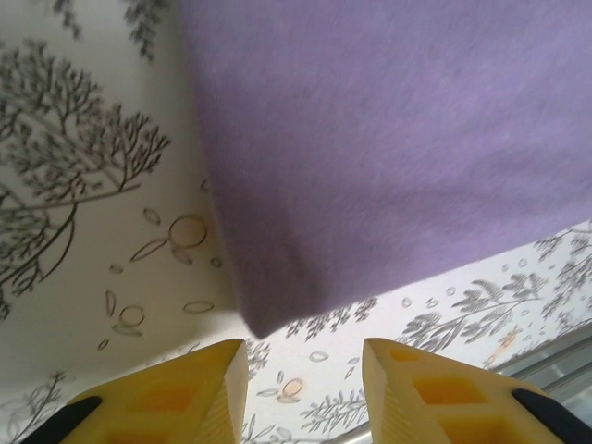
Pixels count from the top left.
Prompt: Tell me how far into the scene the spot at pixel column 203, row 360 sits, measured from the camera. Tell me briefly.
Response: 78mm.

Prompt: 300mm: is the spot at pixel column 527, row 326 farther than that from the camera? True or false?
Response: False

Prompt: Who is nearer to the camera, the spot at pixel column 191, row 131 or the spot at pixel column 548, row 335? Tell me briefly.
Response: Should be the spot at pixel column 191, row 131.

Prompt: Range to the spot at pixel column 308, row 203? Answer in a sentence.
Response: The spot at pixel column 308, row 203 sits about 98mm away.

